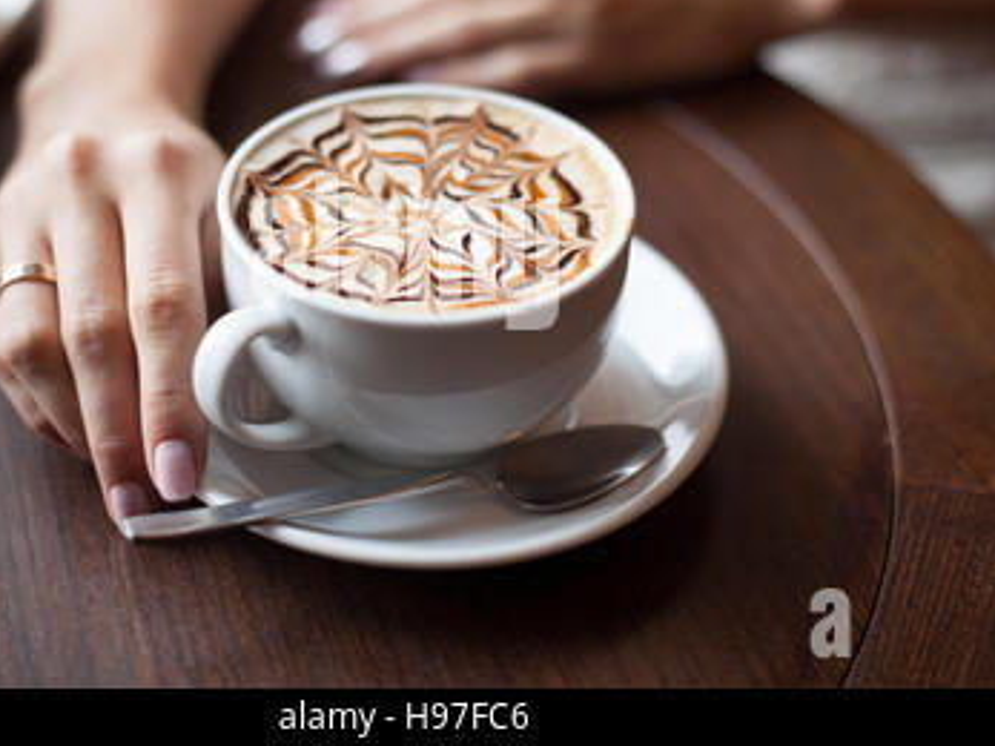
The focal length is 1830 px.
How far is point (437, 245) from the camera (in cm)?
45.9
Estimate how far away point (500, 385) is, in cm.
43.8
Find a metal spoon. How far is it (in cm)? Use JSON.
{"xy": [503, 471], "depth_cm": 45.5}
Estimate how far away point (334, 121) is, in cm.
49.3
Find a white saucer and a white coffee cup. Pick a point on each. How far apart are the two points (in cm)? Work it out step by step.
White saucer: pixel (474, 517), depth ≈ 44.9 cm
White coffee cup: pixel (391, 348), depth ≈ 42.7 cm
Gap in the image plane ≈ 4.7 cm
Depth gap = 44.9 − 42.7 = 2.2 cm
Straight-line distance = √(gap in the image plane² + depth gap²) = √(4.7² + 2.2²) = 5.2 cm
